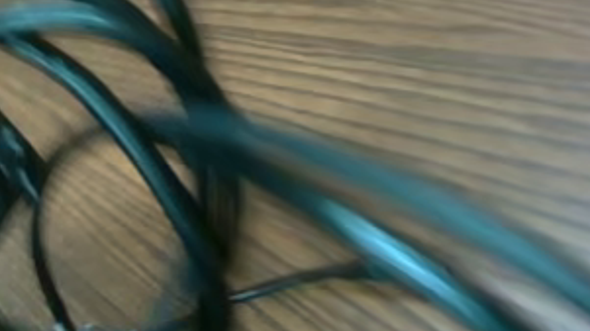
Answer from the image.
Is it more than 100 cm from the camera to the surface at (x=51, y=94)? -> Nope
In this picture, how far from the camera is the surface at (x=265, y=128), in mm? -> The depth is 313 mm.
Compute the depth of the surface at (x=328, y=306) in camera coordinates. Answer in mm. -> 262 mm or so.
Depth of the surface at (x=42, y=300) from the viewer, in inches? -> It's about 12.7 in away.
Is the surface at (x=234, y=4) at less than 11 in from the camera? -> Nope
